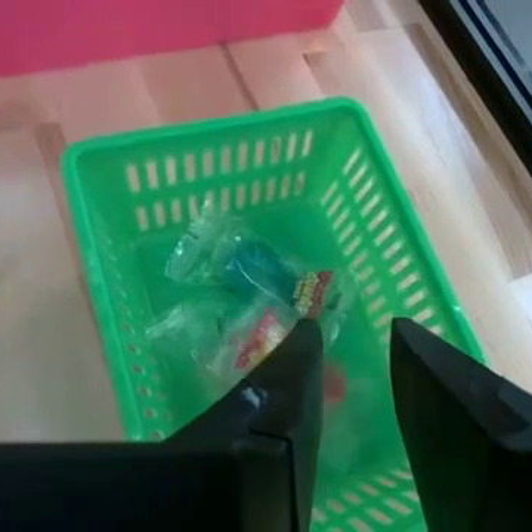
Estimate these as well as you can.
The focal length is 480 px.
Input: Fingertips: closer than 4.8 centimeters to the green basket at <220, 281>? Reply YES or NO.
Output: NO
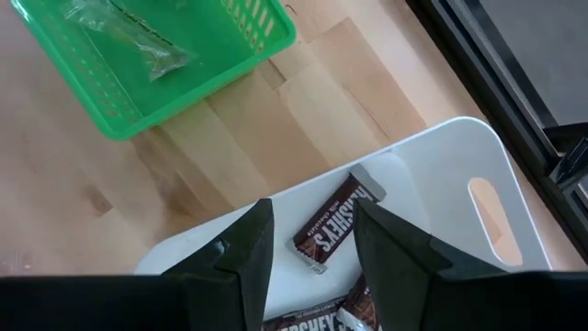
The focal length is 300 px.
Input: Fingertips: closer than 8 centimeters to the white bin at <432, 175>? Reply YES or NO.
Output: NO
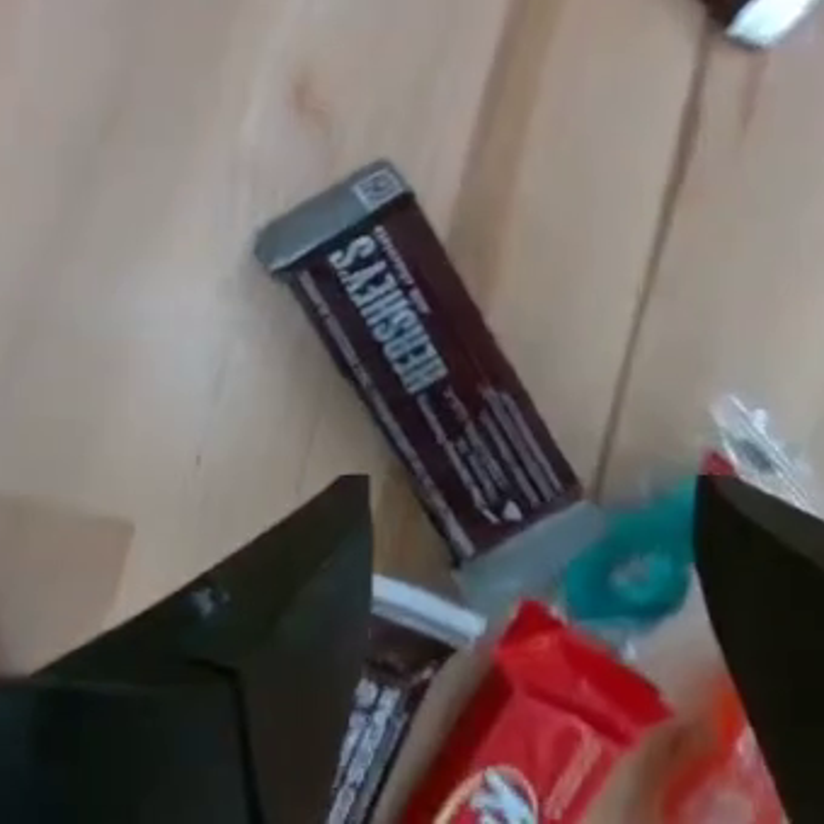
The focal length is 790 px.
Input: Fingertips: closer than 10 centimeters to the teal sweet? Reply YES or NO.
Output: YES
